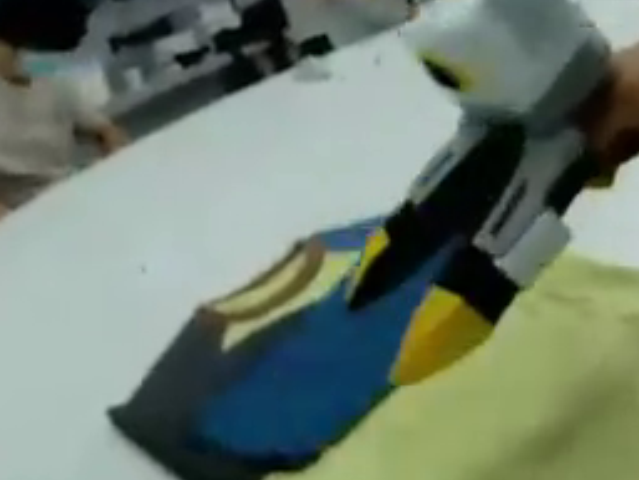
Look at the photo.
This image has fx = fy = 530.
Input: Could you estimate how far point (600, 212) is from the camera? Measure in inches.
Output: 18.0 inches
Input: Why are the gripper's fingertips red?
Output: They're yellow, not red
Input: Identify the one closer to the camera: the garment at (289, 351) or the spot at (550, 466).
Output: the spot at (550, 466)
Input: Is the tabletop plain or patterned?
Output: Plain
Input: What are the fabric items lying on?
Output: A white table
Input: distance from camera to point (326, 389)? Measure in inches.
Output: 13.7 inches
